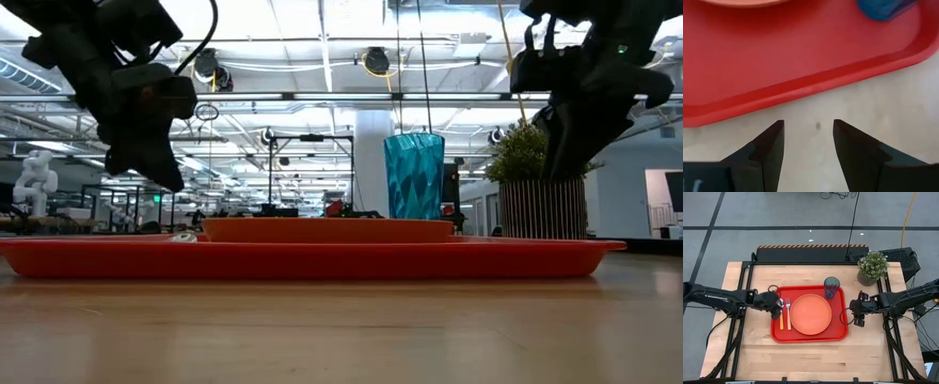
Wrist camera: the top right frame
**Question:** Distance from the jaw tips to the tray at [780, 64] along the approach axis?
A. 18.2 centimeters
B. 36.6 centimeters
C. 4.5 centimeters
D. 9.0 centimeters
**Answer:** D

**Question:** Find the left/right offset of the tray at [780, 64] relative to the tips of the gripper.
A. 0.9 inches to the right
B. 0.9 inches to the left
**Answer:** B

